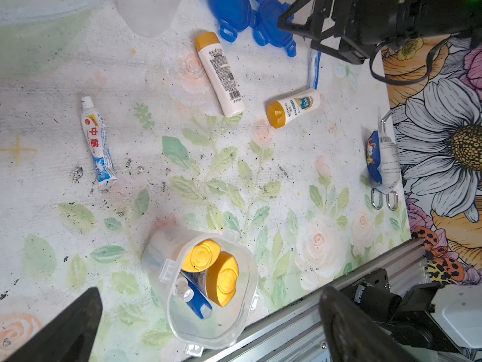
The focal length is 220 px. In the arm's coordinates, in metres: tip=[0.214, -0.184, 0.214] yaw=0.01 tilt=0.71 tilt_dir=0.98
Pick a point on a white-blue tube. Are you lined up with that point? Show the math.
White-blue tube: at (98, 144)
Going straight down, the gripper lands at: (169, 258)
Error right in the picture ≈ -0.053 m
Error up in the picture ≈ 0.099 m
Picture right, in the arm's axes = (cos(yaw), sin(yaw)) = (cos(0.01), sin(0.01)) = (1.000, 0.010)
Picture up, in the arm's axes = (-sin(yaw), cos(yaw)) = (-0.010, 1.000)
Move = error right × picture right + error up × picture up = -0.053 × (1.000, 0.010) + 0.099 × (-0.010, 1.000) = (-0.054, 0.098) m
New position = tip + move = (0.214, -0.184) + (-0.054, 0.098) = (0.160, -0.086) m
Distance to move = √((-0.054)² + 0.098²) = 0.112 m
Lined up (within 0.02 m)? 0.112 ≥ 0.02, so no
